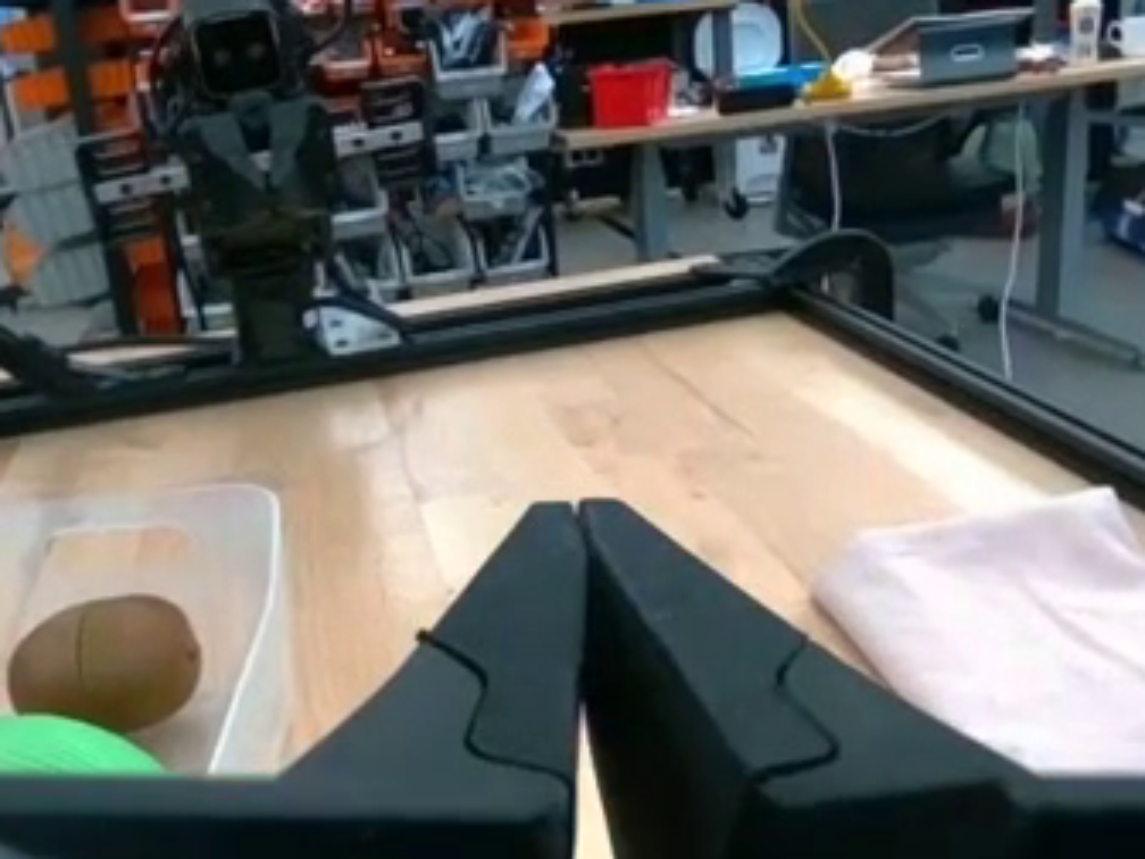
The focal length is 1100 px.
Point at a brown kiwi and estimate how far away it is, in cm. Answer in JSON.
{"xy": [107, 662], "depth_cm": 37.1}
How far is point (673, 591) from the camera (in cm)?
8.2
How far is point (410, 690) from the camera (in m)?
0.067
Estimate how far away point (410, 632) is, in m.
0.446
